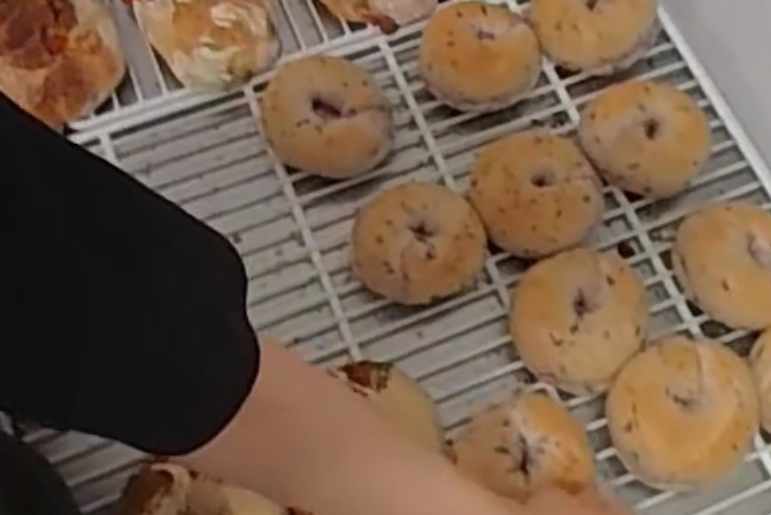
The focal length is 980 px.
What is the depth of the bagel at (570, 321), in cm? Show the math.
Endpoints: (578, 247), (578, 395)
Actual span ≈ 10.9 cm
Span in pixels = 395 - 247 = 148 px
Depth = focal length × actual span / span in pixels = 980 × 10.9 / 148 = 72.2 cm
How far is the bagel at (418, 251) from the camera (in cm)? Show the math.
Endpoints: (350, 243), (487, 243)
Actual span ≈ 10.3 cm
Span in pixels = 487 - 350 = 137 px
Depth = focal length × actual span / span in pixels = 980 × 10.3 / 137 = 73.7 cm
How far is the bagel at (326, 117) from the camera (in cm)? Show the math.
Endpoints: (260, 117), (392, 117)
Actual span ≈ 10.5 cm
Span in pixels = 392 - 260 = 132 px
Depth = focal length × actual span / span in pixels = 980 × 10.5 / 132 = 78.0 cm
